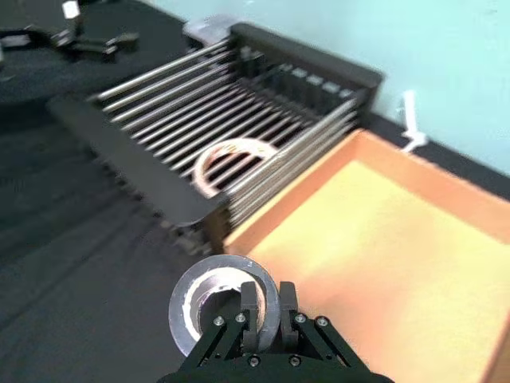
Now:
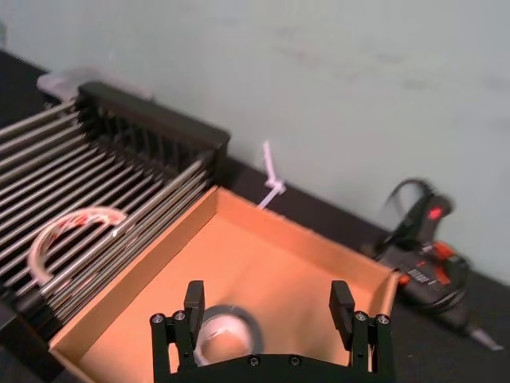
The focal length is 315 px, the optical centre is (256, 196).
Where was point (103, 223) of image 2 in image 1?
[249, 153]
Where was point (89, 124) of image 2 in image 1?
[233, 65]
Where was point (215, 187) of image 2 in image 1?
[359, 131]
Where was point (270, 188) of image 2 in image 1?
[409, 139]
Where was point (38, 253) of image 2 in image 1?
[202, 171]
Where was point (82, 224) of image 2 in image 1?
[232, 153]
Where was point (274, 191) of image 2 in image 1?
[414, 142]
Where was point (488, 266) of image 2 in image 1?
out of view
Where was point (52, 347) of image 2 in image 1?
[228, 244]
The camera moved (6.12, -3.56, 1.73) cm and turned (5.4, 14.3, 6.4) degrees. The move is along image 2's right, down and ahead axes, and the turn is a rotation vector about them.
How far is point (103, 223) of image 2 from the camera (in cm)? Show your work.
Match in image 1: (249, 153)
Lens distortion: small
Without the rotation = (249, 153) rotated by (-5.4, -14.3, -6.4) degrees = (165, 188)
Disparity in x = 165 − 103 = 62 px
Pixels from centre = 165 − 256 = -91 px
Depth = (focal length × move right − pixels from centre × move ahead) ÷ disparity = (315 × 6.12 − (-91) × 1.73) ÷ 62 = (1927.8 − (-157.43)) ÷ 62 = 2085.23 ÷ 62 = 33.6 cm
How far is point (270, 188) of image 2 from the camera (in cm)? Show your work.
Match in image 1: (409, 139)
Lens distortion: small
Without the rotation = (409, 139) rotated by (-5.4, -14.3, -6.4) degrees = (315, 162)
Disparity in x = 315 − 270 = 45 px
Pixels from centre = 315 − 256 = 59 px
Depth = (focal length × move right − pixels from centre × move ahead) ÷ disparity = (315 × 6.12 − 59 × 1.73) ÷ 45 = (1927.8 − 102.07) ÷ 45 = 1825.73 ÷ 45 = 40.6 cm
